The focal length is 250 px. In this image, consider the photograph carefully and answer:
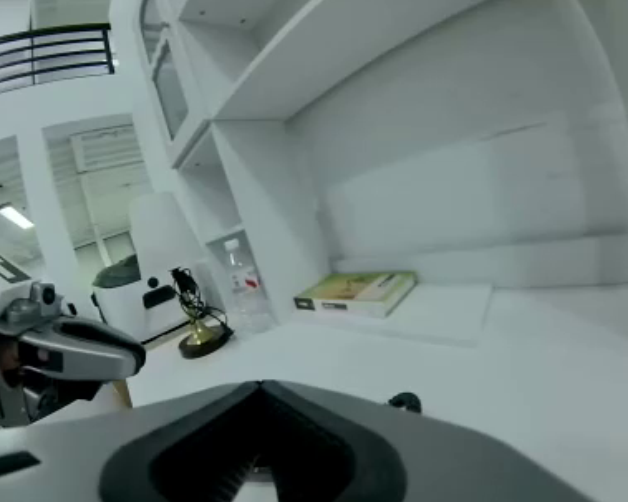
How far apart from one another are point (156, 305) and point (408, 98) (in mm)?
1232

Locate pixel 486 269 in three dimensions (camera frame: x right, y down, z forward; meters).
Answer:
(0.330, 0.033, 0.446)

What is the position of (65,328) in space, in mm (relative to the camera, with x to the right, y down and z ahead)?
(-244, 80, 169)

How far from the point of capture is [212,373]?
42.0 cm

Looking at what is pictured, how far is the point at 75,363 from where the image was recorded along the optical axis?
13.0cm

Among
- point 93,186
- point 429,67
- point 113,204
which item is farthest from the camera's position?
point 113,204

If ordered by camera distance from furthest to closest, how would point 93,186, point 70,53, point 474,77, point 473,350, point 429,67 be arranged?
point 93,186 → point 70,53 → point 429,67 → point 474,77 → point 473,350

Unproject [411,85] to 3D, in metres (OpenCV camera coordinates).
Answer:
(0.203, -0.323, 0.441)

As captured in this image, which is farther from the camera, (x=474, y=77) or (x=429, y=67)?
(x=429, y=67)

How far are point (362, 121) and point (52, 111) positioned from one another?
2370 mm

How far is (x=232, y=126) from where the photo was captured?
52.5 centimetres

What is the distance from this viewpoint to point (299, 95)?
1.722 feet

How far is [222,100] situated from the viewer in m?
0.436

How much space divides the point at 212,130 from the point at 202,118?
0.115ft

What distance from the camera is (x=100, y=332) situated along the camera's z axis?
204 millimetres

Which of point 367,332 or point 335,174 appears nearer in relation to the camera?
point 367,332

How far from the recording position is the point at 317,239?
26.87 inches

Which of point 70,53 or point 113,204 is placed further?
point 113,204

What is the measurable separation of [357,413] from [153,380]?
54.2cm

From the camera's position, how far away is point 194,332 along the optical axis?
1.749 ft

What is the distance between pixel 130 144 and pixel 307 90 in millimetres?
2880

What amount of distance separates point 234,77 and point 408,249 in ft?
1.950

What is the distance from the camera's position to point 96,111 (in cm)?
143.0
